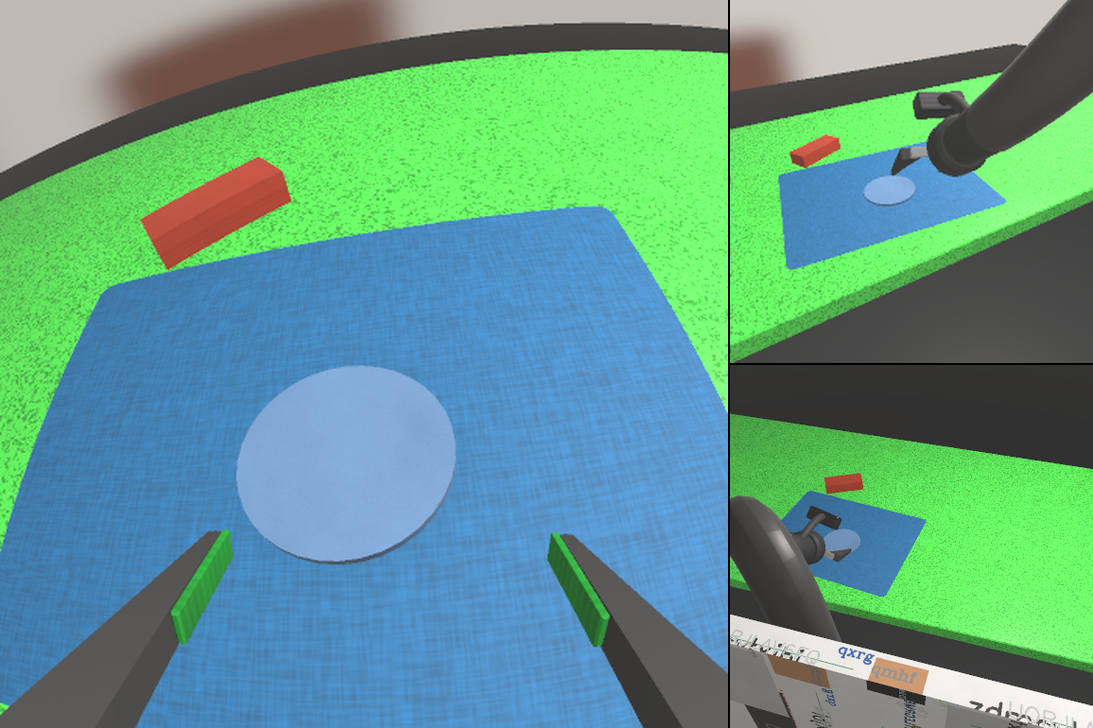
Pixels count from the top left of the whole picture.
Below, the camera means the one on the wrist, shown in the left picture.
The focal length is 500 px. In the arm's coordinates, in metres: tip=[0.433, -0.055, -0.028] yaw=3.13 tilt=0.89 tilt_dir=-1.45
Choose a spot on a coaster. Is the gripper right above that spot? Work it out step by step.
Coaster: at (348, 465)
Going straight down, the gripper lands at: (422, 613)
Error right in the image ~ -0.027 m
Error up in the image ~ 0.056 m
Image right, in the arm's axes = (cos(yaw), sin(yaw)) = (cos(3.13), sin(3.13)) = (-1.000, 0.012)
Image up, in the arm's axes = (-sin(yaw), cos(yaw)) = (-0.012, -1.000)
Move = error right * image right + error up * image up = -0.027 * (-1.000, 0.012) + 0.056 * (-0.012, -1.000) = (0.026, -0.056) m
New position = tip + move = (0.433, -0.055) + (0.026, -0.056) = (0.459, -0.111) m
Length of the move = sqrt(0.026**2 + (-0.056)**2) = 0.062 m
Lined up (within 0.02 m)? 0.062 >= 0.02, so no
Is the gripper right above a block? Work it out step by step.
Block: at (215, 211)
Going straight down, the gripper lands at: (422, 613)
Error right in the image ~ -0.124 m
Error up in the image ~ 0.231 m
Image right, in the arm's axes = (cos(yaw), sin(yaw)) = (cos(3.13), sin(3.13)) = (-1.000, 0.012)
Image up, in the arm's axes = (-sin(yaw), cos(yaw)) = (-0.012, -1.000)
Move = error right * image right + error up * image up = -0.124 * (-1.000, 0.012) + 0.231 * (-0.012, -1.000) = (0.121, -0.232) m
New position = tip + move = (0.433, -0.055) + (0.121, -0.232) = (0.554, -0.287) m
Length of the move = sqrt(0.121**2 + (-0.232)**2) = 0.262 m
Lined up (within 0.02 m)? 0.262 >= 0.02, so no
